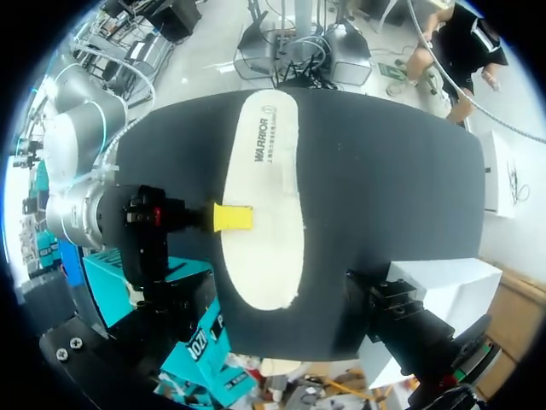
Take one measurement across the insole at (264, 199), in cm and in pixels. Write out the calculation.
Actual size ≈ 7.7 cm
Edge pixels: (223, 198), (299, 201)
Size in the image = sqrt((299 - 223)^2 + (201 - 198)^2) = 76 px
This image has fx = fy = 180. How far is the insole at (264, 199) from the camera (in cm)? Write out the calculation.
Distance from the camera = focal length * actual size / size in the image = 180 * 7.7 / 76 = 18.2 cm
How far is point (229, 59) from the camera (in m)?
1.025
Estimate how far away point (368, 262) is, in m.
0.335
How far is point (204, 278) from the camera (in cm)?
8.8
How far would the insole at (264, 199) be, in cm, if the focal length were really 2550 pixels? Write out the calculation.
Distance from the camera = focal length * actual size / size in the image = 2550 * 7.7 / 76 = 258.4 cm
